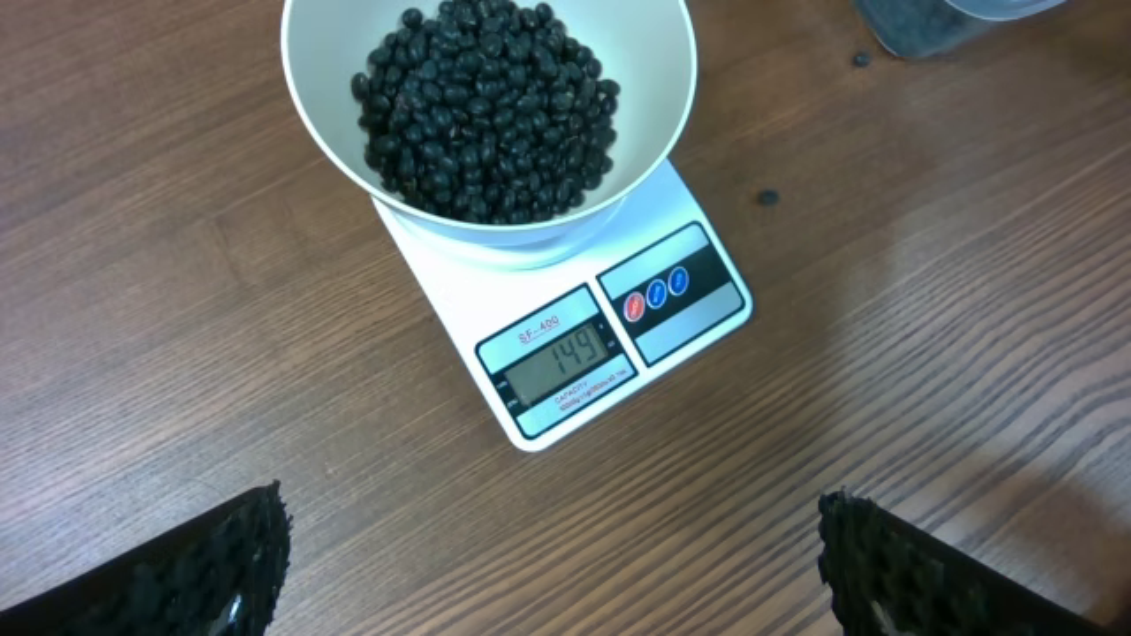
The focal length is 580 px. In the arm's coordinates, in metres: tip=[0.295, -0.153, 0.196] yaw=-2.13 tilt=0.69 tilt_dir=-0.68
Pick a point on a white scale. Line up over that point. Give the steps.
White scale: at (578, 315)
Going straight down, the gripper lands at: (523, 475)
Offset right in the picture ≈ 0.025 m
Offset up in the picture ≈ 0.081 m
Picture right, in the arm's axes = (cos(yaw), sin(yaw)) = (cos(-2.13), sin(-2.13)) = (-0.531, -0.848)
Picture up, in the arm's axes = (-sin(yaw), cos(yaw)) = (0.848, -0.531)
Move = offset right * picture right + offset up * picture up = 0.025 * (-0.531, -0.848) + 0.081 * (0.848, -0.531) = (0.055, -0.064) m
Goal = tip + move = (0.295, -0.153) + (0.055, -0.064) = (0.350, -0.217) m
Length of the move = sqrt(0.055^2 + (-0.064)^2) = 0.084 m
Lined up before the move (within 0.02 m)? 0.084 >= 0.02, so no
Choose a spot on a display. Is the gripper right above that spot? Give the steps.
Display: at (575, 354)
Going straight down, the gripper lands at: (523, 475)
Offset right in the picture ≈ 0.024 m
Offset up in the picture ≈ 0.061 m
Picture right, in the arm's axes = (cos(yaw), sin(yaw)) = (cos(-2.13), sin(-2.13)) = (-0.531, -0.848)
Picture up, in the arm's axes = (-sin(yaw), cos(yaw)) = (0.848, -0.531)
Move = offset right * picture right + offset up * picture up = 0.024 * (-0.531, -0.848) + 0.061 * (0.848, -0.531) = (0.039, -0.053) m
Goal = tip + move = (0.295, -0.153) + (0.039, -0.053) = (0.334, -0.206) m
Length of the move = sqrt(0.039^2 + (-0.053)^2) = 0.066 m
Lined up (within 0.02 m)? 0.066 >= 0.02, so no
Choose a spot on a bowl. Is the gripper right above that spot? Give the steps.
Bowl: at (638, 34)
Going straight down, the gripper lands at: (523, 475)
Offset right in the picture ≈ 0.048 m
Offset up in the picture ≈ 0.207 m
Picture right, in the arm's axes = (cos(yaw), sin(yaw)) = (cos(-2.13), sin(-2.13)) = (-0.531, -0.848)
Picture up, in the arm's axes = (-sin(yaw), cos(yaw)) = (0.848, -0.531)
Move = offset right * picture right + offset up * picture up = 0.048 * (-0.531, -0.848) + 0.207 * (0.848, -0.531) = (0.150, -0.151) m
Goal = tip + move = (0.295, -0.153) + (0.150, -0.151) = (0.445, -0.304) m
Length of the move = sqrt(0.150^2 + (-0.151)^2) = 0.213 m
Lined up (within 0.02 m)? 0.213 >= 0.02, so no
